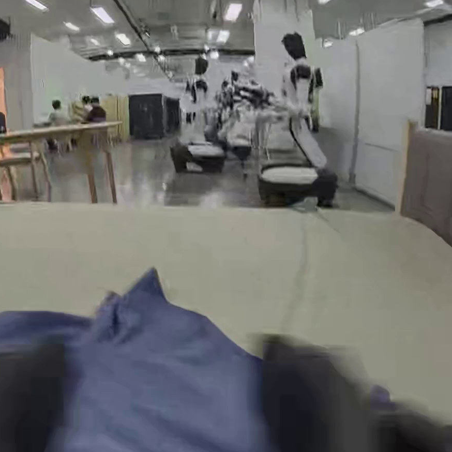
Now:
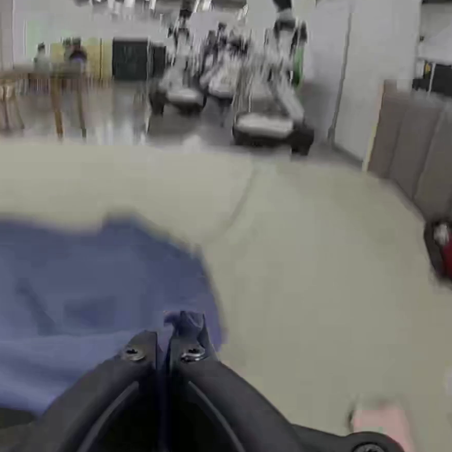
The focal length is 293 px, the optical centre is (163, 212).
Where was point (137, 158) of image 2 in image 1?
[196, 228]
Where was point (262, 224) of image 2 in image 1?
[329, 286]
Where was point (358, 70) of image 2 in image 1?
[370, 108]
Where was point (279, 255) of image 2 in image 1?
[350, 314]
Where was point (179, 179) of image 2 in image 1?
[244, 248]
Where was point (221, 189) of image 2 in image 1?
[284, 254]
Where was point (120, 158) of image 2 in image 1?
[180, 229]
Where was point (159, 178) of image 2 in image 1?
[224, 249]
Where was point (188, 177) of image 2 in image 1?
[251, 245]
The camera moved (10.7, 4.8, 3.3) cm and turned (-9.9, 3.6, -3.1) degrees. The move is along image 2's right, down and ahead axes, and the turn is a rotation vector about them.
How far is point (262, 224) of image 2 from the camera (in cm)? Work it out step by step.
Same point in image 1: (329, 286)
Lens distortion: too large to triangulate
Depth by eye: about 50.2 cm
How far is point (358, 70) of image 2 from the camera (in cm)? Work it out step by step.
Same point in image 1: (370, 108)
Lens distortion: too large to triangulate
Depth by eye: about 235.1 cm
